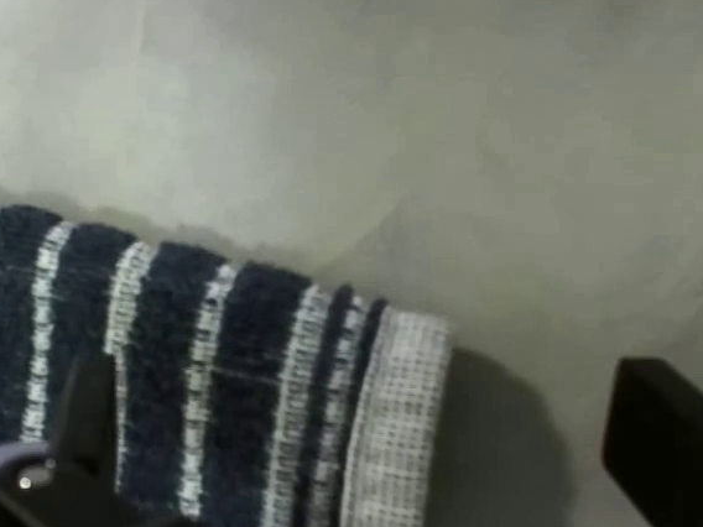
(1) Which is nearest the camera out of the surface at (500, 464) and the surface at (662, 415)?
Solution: The surface at (662, 415).
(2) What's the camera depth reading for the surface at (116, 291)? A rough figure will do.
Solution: 18 centimeters.
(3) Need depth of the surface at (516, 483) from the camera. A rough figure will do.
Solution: 19 centimeters.
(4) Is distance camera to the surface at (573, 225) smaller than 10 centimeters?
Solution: No.
